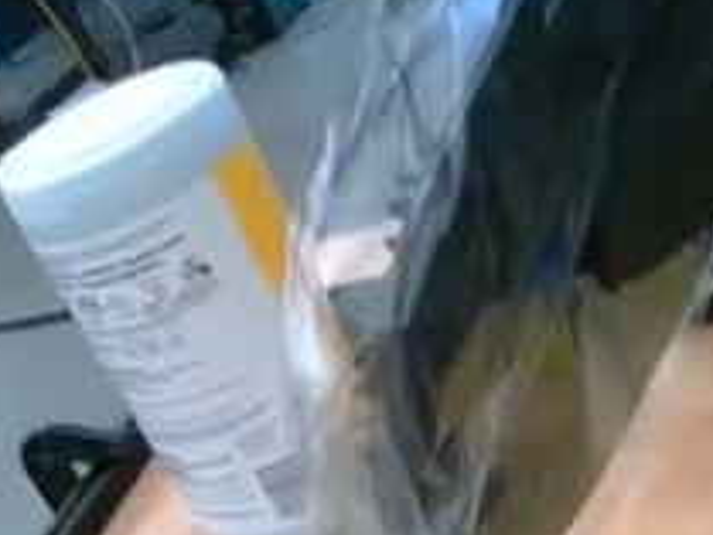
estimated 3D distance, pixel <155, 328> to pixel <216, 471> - 78mm
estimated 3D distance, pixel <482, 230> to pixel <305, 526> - 407mm
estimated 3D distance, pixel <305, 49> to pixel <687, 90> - 4411mm
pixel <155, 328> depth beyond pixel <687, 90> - 332mm
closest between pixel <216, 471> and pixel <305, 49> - Pixel <216, 471>
